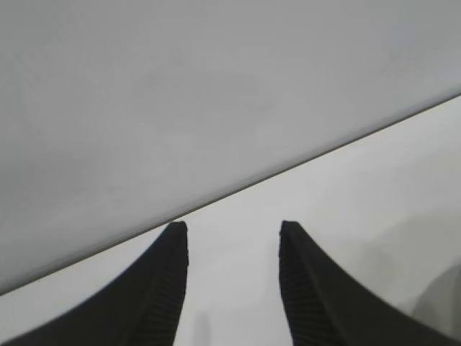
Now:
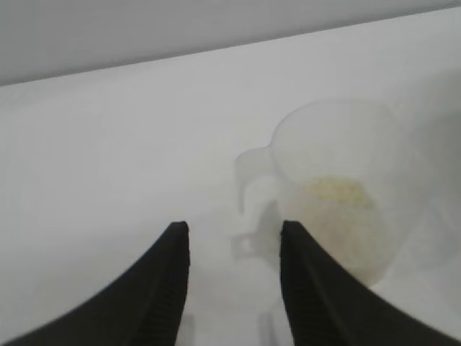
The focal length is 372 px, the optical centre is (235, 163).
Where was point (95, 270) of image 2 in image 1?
out of view
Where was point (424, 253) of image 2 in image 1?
out of view
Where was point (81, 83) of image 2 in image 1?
out of view
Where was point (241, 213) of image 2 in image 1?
out of view
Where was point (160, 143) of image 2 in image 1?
out of view
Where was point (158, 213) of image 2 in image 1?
out of view
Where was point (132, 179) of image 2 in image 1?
out of view
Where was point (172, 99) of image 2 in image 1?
out of view
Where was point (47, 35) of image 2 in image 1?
out of view
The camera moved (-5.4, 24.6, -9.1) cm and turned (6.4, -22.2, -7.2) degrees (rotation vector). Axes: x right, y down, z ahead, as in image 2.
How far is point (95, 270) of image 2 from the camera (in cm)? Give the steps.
In image 1: out of view, so can't triangulate
Depth ≈ 22.8 cm
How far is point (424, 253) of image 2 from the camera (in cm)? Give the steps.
In image 1: out of view, so can't triangulate
Depth ≈ 22.1 cm
